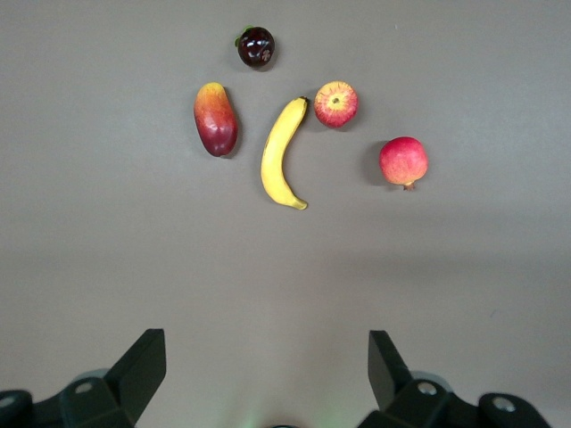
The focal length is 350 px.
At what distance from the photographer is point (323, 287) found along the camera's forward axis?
65.6cm

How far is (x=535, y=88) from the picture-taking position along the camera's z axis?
57.5 centimetres

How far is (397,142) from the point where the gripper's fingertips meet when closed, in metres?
0.463

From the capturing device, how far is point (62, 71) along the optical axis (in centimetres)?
62.0

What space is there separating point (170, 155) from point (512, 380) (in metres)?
0.778

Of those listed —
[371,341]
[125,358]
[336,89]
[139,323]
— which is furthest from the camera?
[139,323]

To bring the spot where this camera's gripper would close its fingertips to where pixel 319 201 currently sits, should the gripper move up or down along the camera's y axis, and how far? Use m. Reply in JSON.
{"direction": "up", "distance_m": 0.093}

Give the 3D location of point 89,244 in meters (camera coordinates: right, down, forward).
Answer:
(-0.388, 0.053, 0.671)

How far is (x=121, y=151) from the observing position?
2.092 feet

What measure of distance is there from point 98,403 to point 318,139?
22.06 inches

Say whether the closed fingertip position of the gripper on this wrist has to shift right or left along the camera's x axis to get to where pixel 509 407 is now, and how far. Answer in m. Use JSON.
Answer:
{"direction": "right", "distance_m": 0.070}

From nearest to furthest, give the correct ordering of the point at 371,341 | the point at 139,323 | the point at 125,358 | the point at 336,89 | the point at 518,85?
the point at 125,358
the point at 371,341
the point at 336,89
the point at 518,85
the point at 139,323

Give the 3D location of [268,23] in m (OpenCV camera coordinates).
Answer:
(-0.033, -0.332, 0.587)

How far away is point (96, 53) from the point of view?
61.2 centimetres

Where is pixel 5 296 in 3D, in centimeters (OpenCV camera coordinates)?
(-57.7, 16.1, 70.0)

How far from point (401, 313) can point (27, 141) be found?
77.8 cm

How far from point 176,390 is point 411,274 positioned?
532 mm

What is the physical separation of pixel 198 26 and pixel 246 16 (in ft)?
0.280

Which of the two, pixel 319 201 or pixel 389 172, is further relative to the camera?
pixel 319 201

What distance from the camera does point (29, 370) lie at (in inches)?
28.54

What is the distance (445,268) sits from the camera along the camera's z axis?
63.4 centimetres

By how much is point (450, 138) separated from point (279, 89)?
0.308 meters

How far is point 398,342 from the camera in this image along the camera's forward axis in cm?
66.4

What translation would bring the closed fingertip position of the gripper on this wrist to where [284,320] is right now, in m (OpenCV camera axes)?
(0.002, 0.137, 0.507)

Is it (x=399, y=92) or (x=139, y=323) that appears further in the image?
(x=139, y=323)

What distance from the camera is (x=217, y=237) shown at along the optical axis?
2.144 feet

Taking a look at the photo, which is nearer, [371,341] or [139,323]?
[371,341]
